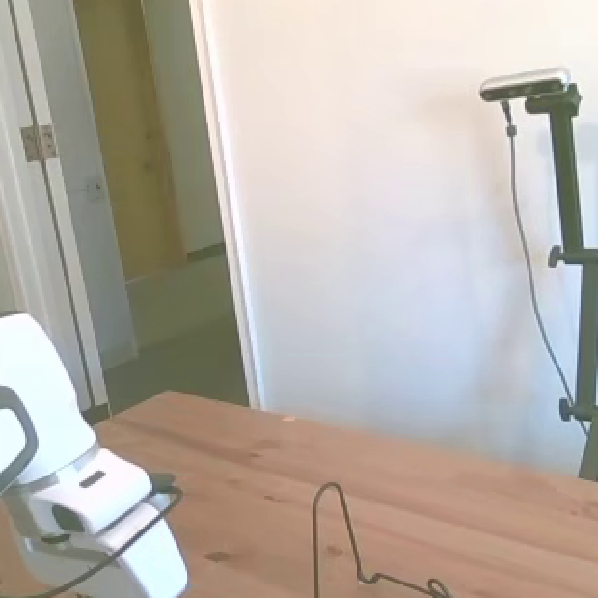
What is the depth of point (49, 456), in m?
0.59
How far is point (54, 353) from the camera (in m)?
0.61
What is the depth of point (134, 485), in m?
0.59
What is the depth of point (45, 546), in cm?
67.0
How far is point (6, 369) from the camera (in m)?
0.57
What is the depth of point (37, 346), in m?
0.60
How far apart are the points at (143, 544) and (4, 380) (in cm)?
16.2
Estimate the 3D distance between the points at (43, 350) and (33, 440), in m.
0.08
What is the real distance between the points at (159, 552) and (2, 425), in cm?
15.4
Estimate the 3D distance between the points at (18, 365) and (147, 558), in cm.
17.7
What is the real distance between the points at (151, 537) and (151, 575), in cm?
2.8
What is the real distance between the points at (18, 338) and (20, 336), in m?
0.002
